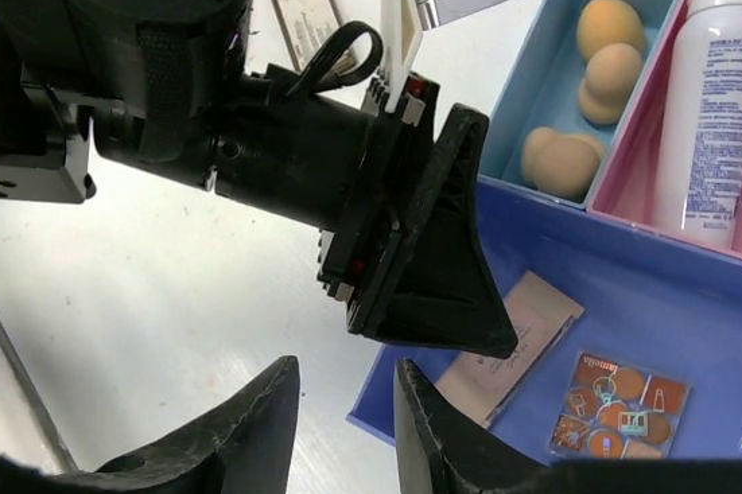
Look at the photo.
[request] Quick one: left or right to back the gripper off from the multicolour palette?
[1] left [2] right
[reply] [1]
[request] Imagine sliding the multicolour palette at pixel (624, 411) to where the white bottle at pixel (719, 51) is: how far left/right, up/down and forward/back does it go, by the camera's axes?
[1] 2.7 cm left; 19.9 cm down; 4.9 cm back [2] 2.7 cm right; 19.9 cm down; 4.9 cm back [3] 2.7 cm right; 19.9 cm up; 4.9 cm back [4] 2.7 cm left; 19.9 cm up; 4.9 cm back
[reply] [3]
